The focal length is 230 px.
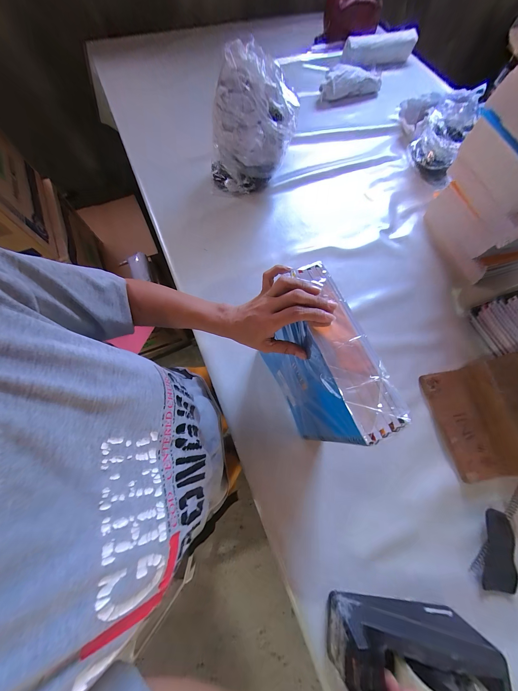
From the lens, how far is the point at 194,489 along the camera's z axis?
25.9 cm

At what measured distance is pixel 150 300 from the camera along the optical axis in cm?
33.8

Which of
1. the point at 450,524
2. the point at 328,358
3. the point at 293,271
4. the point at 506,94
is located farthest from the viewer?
the point at 506,94

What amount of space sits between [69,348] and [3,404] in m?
0.059

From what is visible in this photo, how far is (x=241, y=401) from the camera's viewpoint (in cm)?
49.3

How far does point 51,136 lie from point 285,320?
1642 mm

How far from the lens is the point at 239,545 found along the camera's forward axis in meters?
1.009

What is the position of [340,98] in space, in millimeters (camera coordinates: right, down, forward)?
(271, -821, 768)

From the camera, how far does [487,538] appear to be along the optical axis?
401 millimetres

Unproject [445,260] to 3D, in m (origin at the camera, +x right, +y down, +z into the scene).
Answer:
(0.476, -0.218, 0.590)

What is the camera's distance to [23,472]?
148mm

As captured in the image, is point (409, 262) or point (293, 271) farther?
point (409, 262)

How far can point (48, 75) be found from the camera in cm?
97.4

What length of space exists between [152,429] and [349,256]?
605mm

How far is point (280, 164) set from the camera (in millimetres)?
615

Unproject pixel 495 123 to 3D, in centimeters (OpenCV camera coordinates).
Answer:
(49.3, -46.3, 48.2)

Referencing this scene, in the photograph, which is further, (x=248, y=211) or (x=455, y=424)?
(x=248, y=211)

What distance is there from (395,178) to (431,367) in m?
0.596

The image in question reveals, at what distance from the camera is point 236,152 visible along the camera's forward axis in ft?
1.789

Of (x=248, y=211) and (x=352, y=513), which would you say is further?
(x=248, y=211)

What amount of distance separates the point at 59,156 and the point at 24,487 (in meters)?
1.677

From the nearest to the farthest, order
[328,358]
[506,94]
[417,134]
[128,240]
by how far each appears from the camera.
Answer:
[328,358] < [506,94] < [417,134] < [128,240]

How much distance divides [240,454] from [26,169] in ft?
3.553
